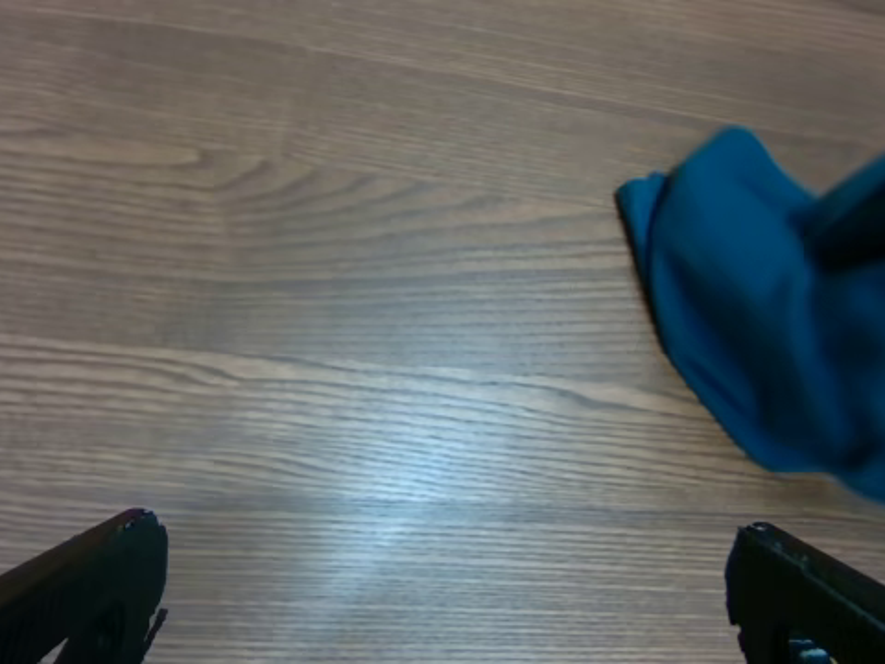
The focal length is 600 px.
Input: Looking at the image, is the blue cloth at 845,303 situated on the gripper's left or right?
Output: Right.
Input: By how much should the gripper move forward to bring its tips level with the blue cloth at 845,303 in centimeters? Roughly is fine.
Output: 23 centimeters.
